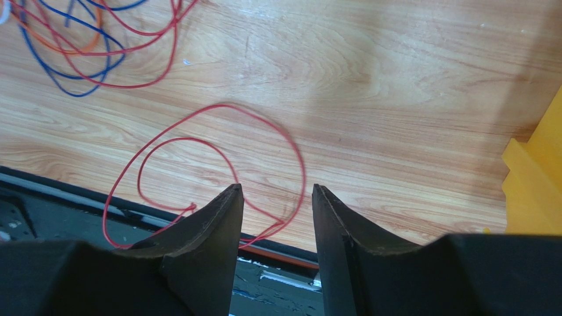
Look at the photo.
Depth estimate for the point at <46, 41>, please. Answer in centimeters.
21.3
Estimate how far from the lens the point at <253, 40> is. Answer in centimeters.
17.7
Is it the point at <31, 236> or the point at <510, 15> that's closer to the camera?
point at <510, 15>
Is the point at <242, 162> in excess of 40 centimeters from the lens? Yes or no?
No
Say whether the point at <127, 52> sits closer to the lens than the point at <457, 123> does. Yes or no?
No
